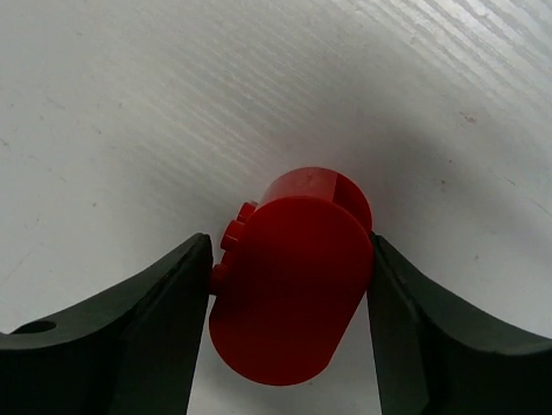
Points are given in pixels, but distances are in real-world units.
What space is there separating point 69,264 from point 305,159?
10.2cm

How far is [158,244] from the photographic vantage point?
171 millimetres

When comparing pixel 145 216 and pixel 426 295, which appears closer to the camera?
pixel 426 295

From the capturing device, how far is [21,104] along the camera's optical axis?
16.4cm

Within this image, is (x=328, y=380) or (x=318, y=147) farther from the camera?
(x=328, y=380)

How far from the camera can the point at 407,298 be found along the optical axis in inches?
3.63

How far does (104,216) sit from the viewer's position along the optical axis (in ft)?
0.564

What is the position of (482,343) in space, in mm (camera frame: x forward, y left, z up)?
(65, -30, -20)

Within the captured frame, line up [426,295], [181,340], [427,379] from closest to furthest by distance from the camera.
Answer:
[427,379] < [426,295] < [181,340]

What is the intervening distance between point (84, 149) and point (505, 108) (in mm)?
140

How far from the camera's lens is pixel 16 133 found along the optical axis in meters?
0.168

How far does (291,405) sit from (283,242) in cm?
8.9

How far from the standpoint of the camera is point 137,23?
0.146 meters

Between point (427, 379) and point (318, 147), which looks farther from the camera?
point (318, 147)

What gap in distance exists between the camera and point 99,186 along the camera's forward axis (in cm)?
16.8

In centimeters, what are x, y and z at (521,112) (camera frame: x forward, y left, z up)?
(13.2, -7.4, 2.8)

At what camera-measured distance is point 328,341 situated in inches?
5.26

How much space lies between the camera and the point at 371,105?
140mm

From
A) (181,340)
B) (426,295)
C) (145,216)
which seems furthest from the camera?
(145,216)

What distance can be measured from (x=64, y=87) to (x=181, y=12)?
4.9 cm

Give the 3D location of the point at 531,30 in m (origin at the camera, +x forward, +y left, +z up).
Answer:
(0.124, -0.073, 0.051)

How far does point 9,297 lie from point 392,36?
7.00 inches

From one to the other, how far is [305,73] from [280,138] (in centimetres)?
2.2
